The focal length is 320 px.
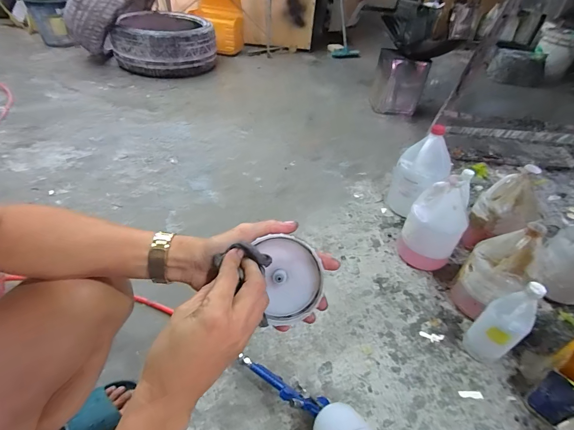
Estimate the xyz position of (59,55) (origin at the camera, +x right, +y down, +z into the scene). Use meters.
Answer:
(-1.429, -1.002, 2.001)

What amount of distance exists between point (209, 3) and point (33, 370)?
2542mm

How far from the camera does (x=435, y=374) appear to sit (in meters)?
0.730

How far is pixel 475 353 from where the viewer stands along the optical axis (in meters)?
0.763

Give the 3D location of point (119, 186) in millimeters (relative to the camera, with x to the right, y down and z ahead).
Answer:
(-597, -103, 1138)

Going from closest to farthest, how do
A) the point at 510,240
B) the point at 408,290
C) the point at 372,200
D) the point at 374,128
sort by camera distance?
the point at 510,240
the point at 408,290
the point at 372,200
the point at 374,128

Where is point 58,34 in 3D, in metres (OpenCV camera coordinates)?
(-1.482, -1.174, 2.069)

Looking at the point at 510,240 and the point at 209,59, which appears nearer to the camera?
the point at 510,240

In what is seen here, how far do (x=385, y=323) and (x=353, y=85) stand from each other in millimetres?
1634

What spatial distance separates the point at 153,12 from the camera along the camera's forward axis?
6.804ft

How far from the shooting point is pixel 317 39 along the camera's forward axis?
102.85 inches

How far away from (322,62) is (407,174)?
163.6cm

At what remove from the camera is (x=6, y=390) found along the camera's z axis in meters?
0.346

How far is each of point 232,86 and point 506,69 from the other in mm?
1973

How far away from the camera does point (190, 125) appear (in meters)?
1.496

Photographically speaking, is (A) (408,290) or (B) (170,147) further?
(B) (170,147)

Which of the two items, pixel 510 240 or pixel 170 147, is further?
pixel 170 147

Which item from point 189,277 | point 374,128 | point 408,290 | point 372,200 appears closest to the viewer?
point 189,277

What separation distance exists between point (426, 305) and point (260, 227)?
0.708 m

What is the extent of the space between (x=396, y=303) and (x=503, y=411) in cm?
30.9

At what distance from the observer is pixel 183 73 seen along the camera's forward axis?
1.916 metres

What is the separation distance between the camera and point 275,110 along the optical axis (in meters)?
1.642

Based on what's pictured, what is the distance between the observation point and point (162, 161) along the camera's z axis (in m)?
1.264
